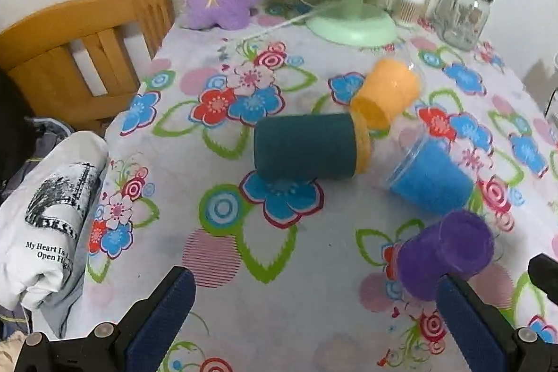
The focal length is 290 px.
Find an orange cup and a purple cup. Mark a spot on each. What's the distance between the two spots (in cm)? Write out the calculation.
Orange cup: at (390, 87), depth: about 31.7 cm
Purple cup: at (458, 245), depth: about 19.6 cm
Difference across the image: about 16.0 cm
Depth difference = 31.7 - 19.6 = 12.1 cm
Distance = sqrt(difference across the image^2 + depth difference^2) = sqrt(16.0^2 + 12.1^2) = 20.1 cm
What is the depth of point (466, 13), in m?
0.430
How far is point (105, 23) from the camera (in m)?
0.435
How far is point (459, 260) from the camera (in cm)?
19.0
